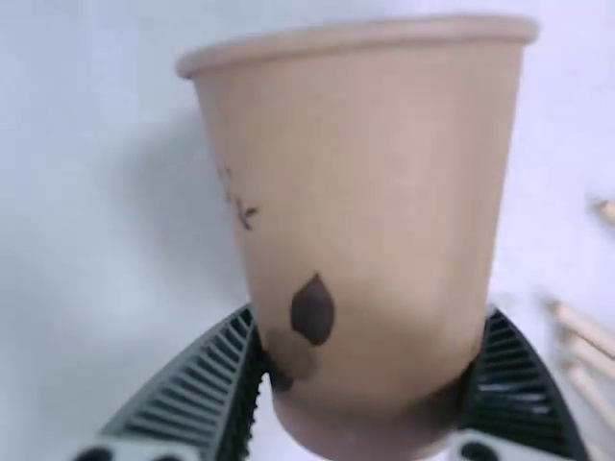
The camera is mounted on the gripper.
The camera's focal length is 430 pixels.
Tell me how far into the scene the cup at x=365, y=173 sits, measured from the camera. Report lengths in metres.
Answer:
~0.067 metres
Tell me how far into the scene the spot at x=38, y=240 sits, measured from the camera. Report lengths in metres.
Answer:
~0.146 metres
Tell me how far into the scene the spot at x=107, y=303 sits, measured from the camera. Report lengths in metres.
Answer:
~0.147 metres
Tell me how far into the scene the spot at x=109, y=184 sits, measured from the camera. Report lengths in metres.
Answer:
~0.141 metres
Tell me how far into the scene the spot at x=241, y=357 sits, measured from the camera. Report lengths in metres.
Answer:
~0.099 metres
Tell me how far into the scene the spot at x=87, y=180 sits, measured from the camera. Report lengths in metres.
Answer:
~0.141 metres
